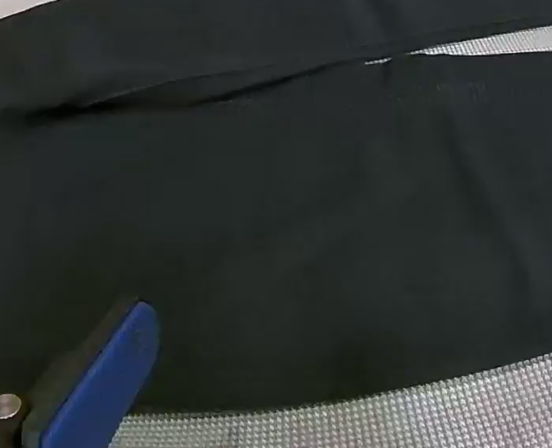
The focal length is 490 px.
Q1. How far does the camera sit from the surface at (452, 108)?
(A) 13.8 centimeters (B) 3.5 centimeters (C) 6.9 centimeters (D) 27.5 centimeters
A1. (D)

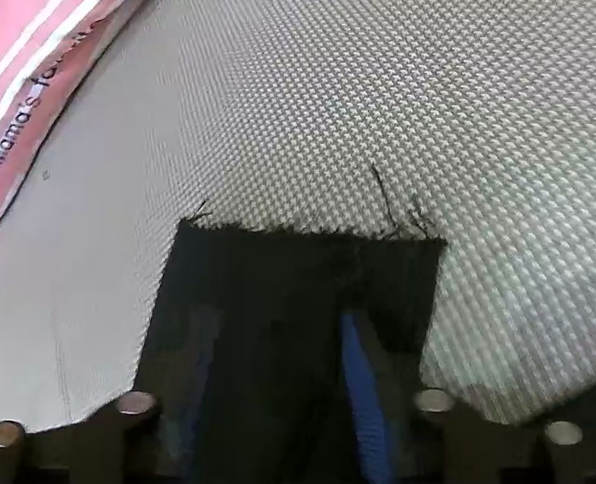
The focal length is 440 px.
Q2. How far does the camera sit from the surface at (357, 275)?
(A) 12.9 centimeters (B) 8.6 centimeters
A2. (A)

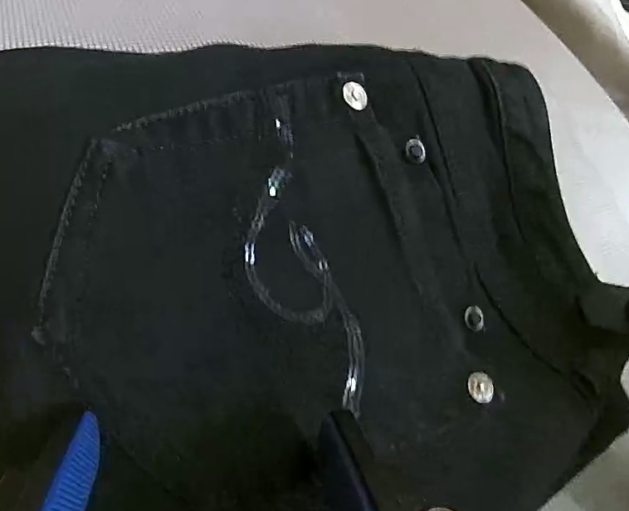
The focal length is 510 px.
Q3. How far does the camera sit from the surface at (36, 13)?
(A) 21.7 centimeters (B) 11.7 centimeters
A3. (A)

